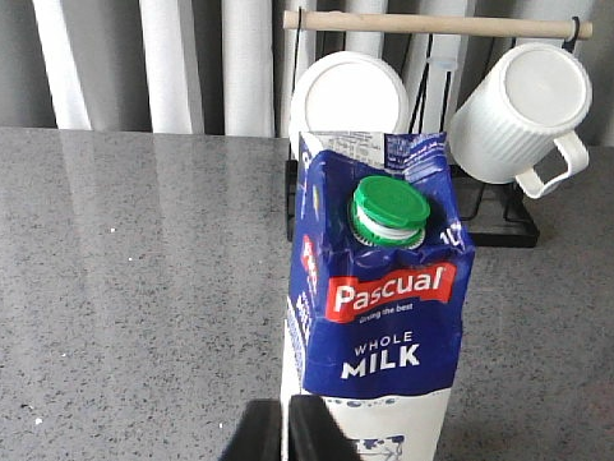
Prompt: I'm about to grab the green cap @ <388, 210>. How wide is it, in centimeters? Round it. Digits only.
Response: 3

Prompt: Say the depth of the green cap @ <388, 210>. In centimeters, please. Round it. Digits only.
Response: 24

